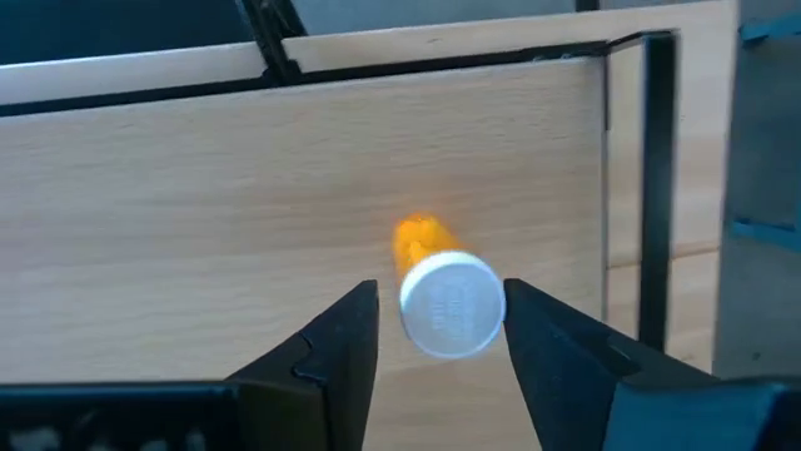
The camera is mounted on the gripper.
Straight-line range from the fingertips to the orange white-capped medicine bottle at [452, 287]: 1.2 centimeters.
